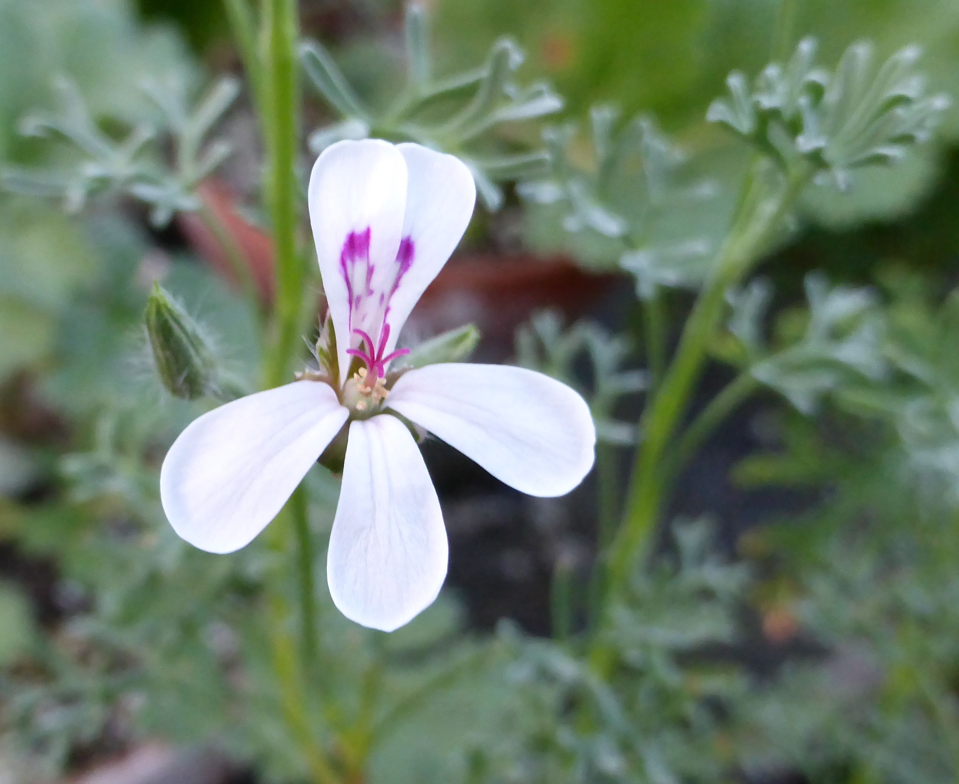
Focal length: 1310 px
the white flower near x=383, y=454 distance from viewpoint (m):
0.07
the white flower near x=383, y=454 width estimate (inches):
1
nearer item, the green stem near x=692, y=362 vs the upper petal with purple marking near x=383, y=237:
upper petal with purple marking
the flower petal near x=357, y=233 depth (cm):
8
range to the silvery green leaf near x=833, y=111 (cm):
9
